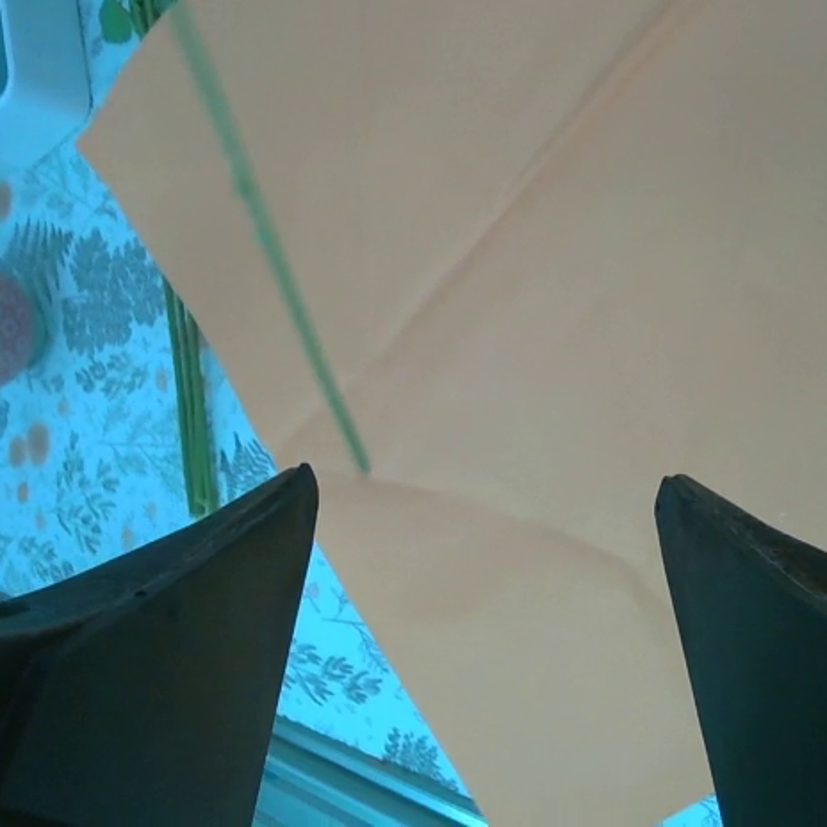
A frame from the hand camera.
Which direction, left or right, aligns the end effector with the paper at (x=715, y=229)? right
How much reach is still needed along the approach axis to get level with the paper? ~6.9 inches
